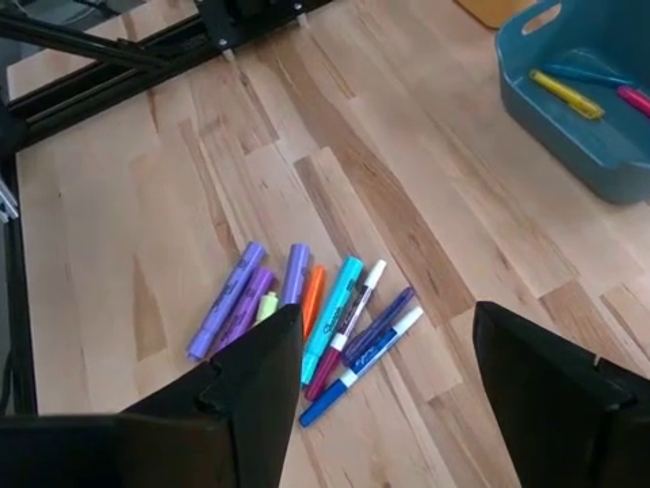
Next target the yellow marker at pixel (582, 106): what gripper-frame move gets the fingertips there (m)?
Answer: Looks like 0.220 metres to the right, 0.032 metres up and 0.362 metres forward.
